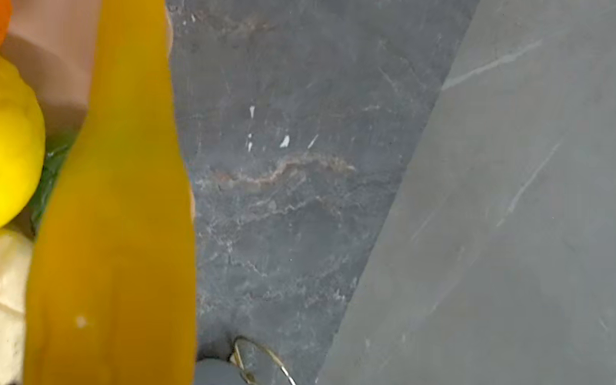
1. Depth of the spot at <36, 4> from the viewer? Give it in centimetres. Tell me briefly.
Estimated at 19.3 centimetres.
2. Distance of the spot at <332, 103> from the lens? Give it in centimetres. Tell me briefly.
44.8 centimetres from the camera.
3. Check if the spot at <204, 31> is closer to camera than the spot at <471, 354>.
Yes
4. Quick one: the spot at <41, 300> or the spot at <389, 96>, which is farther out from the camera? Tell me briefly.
The spot at <389, 96>, by depth.
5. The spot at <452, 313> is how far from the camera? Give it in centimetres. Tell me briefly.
Looks like 58.8 centimetres.
